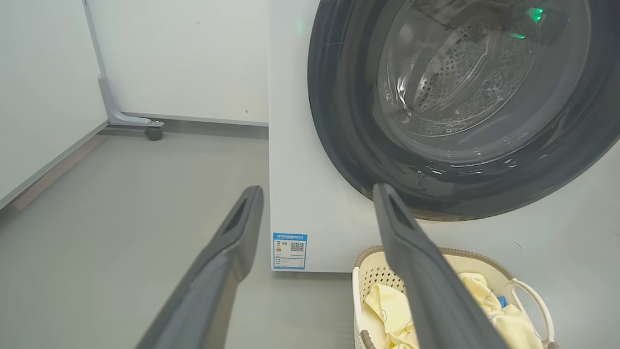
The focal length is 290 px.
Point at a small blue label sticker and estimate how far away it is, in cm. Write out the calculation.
Position in the image: (288, 243)
Opposite edges: (273, 250), (306, 252)
Size in pixels = √((306 - 273)² + (252 - 250)²) = 33 px
Physical size ≈ 6.1 cm
Depth = focal length · physical size / size in pixels = 290 · 6.1 / 33 = 53.6 cm
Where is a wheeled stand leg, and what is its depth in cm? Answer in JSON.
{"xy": [123, 120], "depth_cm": 101.2}
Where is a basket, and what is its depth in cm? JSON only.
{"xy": [373, 272], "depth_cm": 50.9}
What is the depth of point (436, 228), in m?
0.512
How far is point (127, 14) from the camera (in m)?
0.856
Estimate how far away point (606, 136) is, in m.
0.378
